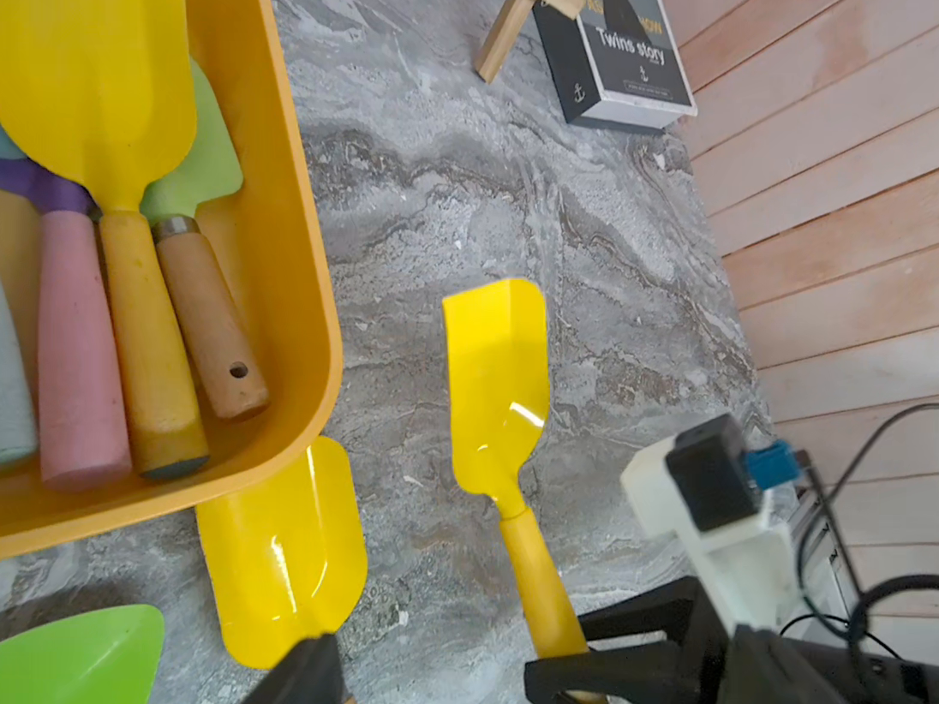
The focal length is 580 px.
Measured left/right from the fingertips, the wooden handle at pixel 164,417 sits 144 mm to the left.
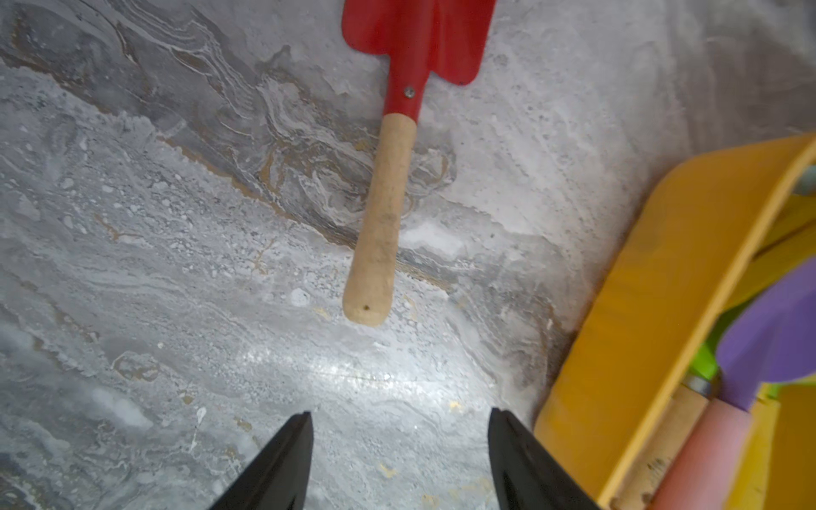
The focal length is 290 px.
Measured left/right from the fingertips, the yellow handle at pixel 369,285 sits 13 mm to the left.
